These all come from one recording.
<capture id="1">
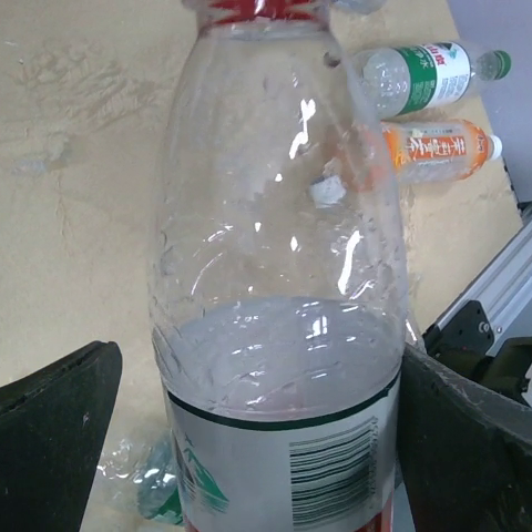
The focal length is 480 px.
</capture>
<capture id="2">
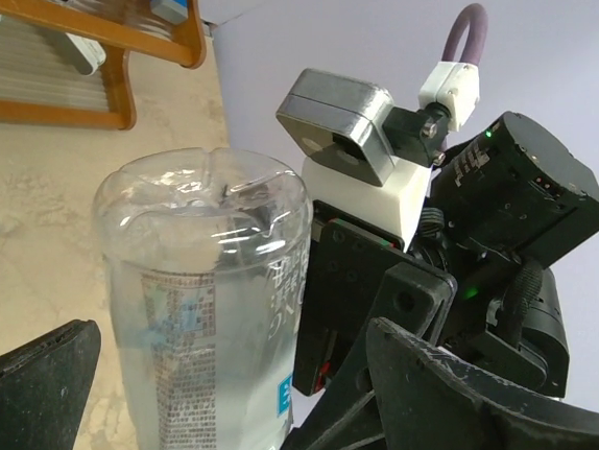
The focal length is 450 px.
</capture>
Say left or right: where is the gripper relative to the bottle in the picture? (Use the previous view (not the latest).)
left
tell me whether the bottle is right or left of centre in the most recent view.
left
